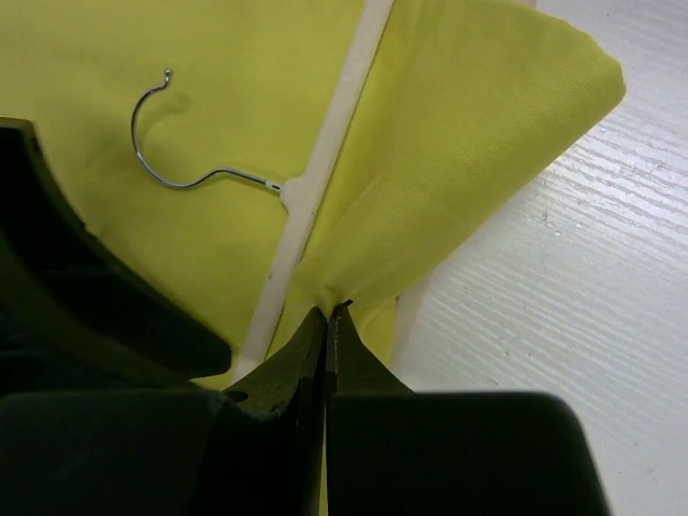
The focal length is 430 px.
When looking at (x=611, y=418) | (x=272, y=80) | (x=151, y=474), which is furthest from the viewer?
(x=272, y=80)

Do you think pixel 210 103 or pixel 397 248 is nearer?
pixel 397 248

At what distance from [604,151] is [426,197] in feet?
0.296

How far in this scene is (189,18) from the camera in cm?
21.1

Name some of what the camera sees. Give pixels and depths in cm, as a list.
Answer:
- mustard-yellow cloth trousers [462, 161]: 13.4 cm

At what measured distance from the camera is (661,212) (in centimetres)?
16.7

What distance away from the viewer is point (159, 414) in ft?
0.107

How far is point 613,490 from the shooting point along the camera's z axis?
0.171m

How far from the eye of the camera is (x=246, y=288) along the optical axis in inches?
7.94

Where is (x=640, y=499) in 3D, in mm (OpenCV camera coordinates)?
(118, 96, 169)

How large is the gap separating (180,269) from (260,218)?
49mm

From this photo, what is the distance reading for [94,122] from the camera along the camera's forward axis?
0.223 metres

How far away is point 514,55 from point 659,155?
8.3 cm

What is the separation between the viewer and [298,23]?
19.4cm

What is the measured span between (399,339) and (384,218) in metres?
0.074

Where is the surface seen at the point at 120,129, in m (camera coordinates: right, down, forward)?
(-0.117, -0.069, 0.219)

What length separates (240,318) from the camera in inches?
7.98

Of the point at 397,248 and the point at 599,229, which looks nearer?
the point at 397,248
